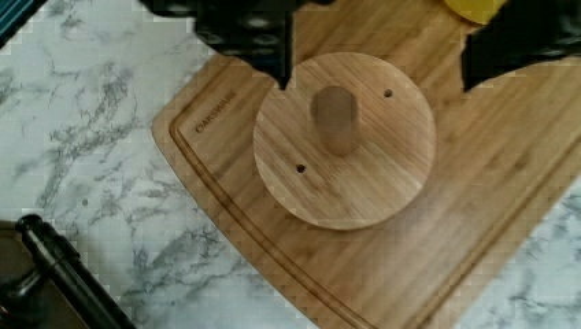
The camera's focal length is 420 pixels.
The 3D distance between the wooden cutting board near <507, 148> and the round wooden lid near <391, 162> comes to 96 mm.
